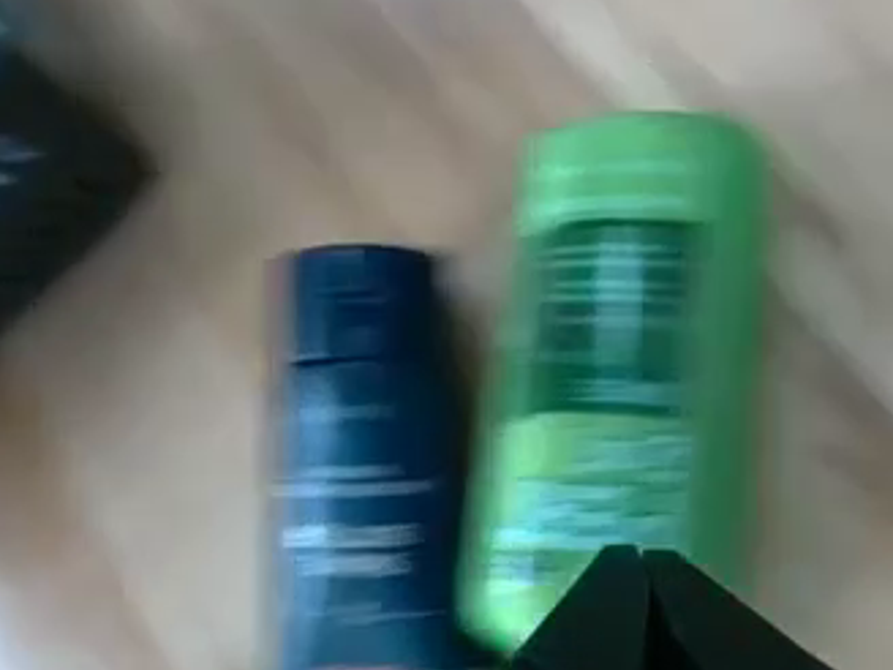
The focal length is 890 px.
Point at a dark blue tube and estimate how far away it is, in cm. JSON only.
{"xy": [347, 499], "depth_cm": 13.7}
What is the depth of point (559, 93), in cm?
15.8
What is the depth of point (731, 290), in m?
0.125
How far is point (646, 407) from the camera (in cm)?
12.3
